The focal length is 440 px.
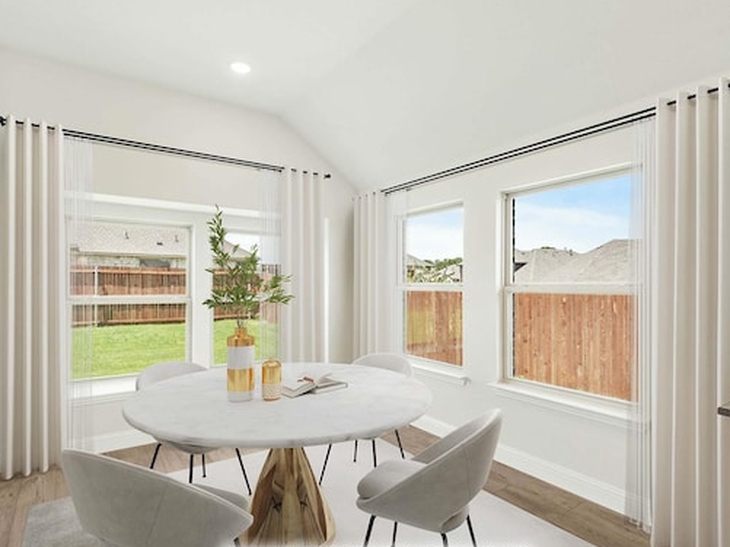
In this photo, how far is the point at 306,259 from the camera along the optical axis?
408cm

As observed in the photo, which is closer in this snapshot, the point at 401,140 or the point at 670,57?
the point at 670,57

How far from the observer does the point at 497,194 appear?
3147mm

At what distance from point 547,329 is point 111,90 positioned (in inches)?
144

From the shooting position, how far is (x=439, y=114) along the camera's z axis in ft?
10.4

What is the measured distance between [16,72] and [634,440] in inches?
177

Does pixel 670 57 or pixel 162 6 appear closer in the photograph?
pixel 670 57

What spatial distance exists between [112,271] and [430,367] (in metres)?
2.86

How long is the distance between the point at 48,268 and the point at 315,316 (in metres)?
2.04

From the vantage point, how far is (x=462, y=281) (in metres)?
3.52

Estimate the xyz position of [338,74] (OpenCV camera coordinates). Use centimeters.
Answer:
(-19, -149, 330)

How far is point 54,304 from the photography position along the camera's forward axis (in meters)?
3.05

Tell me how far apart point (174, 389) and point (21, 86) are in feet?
8.41

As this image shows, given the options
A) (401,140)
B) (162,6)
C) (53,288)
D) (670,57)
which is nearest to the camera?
(670,57)

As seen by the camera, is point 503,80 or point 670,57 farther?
point 503,80

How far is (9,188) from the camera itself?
2.92 m

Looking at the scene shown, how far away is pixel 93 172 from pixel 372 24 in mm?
2293

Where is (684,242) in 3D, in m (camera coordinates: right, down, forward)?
(1.51, -0.15, 2.01)

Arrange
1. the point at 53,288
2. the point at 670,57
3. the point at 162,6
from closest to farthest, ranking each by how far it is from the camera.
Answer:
the point at 670,57, the point at 162,6, the point at 53,288

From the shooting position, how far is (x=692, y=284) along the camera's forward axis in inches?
79.1

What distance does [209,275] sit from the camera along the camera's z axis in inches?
163

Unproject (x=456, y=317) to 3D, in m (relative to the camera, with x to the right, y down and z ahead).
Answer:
(0.78, 0.38, 3.66)

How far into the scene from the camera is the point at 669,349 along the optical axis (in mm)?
2058
